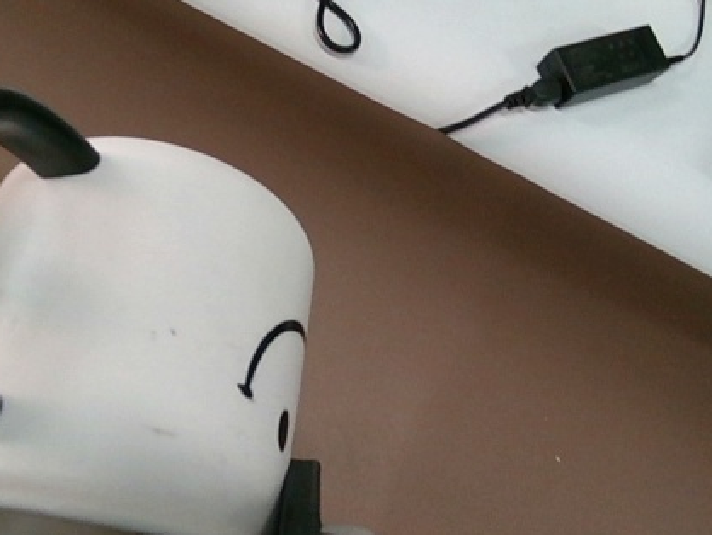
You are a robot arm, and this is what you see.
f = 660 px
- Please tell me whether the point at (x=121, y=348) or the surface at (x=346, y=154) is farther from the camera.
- The surface at (x=346, y=154).
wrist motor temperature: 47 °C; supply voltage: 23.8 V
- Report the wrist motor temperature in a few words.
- 47 °C
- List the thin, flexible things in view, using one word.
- Cables
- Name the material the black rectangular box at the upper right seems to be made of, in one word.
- Plastic
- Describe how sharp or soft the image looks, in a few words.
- Slightly soft and grainy
